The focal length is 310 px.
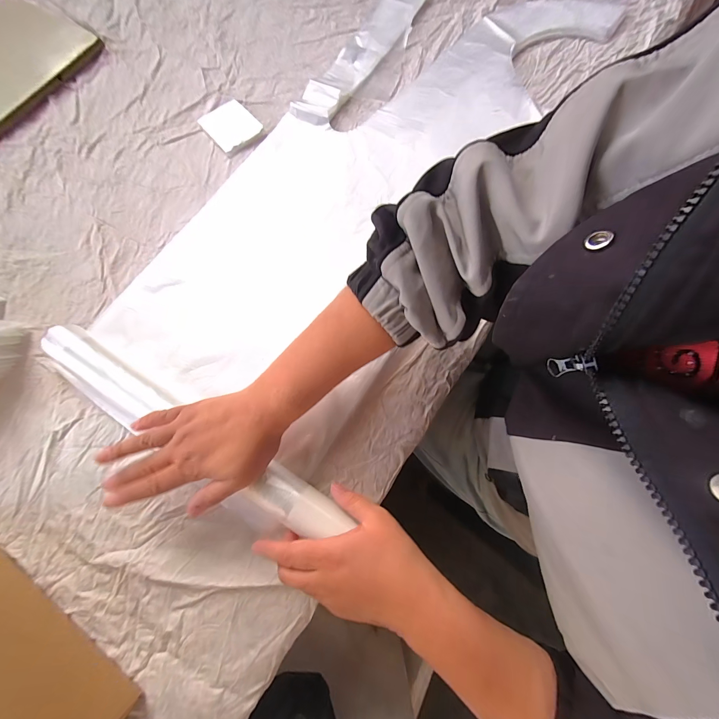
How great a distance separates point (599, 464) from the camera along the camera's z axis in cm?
18.0

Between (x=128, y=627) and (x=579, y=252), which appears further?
(x=128, y=627)

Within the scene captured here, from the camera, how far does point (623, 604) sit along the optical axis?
156mm

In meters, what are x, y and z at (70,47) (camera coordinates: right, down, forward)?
(-0.445, -0.480, 0.482)

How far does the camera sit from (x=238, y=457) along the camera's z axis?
0.840 ft

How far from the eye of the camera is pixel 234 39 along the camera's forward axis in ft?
1.59

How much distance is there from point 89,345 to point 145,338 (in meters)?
0.05

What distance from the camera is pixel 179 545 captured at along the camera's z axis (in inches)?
11.96

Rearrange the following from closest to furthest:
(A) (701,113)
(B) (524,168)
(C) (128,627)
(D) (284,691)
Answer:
(A) (701,113)
(B) (524,168)
(C) (128,627)
(D) (284,691)

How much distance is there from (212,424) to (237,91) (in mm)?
492

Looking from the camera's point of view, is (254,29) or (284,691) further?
(254,29)

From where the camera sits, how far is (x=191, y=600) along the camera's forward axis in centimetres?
29.0

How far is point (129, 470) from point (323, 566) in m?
0.19

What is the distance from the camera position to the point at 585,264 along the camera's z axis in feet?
0.47

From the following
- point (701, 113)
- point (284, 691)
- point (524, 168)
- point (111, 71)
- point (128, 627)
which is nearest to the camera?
point (701, 113)

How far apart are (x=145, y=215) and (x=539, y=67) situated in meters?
0.58

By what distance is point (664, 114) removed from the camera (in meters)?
0.14

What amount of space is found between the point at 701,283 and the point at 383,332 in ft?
0.54

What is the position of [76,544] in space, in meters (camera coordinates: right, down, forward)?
(-0.271, 0.178, 0.301)

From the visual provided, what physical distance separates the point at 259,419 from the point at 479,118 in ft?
1.49

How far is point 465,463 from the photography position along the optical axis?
424mm

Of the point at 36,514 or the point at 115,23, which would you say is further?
the point at 115,23

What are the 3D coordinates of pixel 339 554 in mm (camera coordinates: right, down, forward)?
(-16, 149, 239)
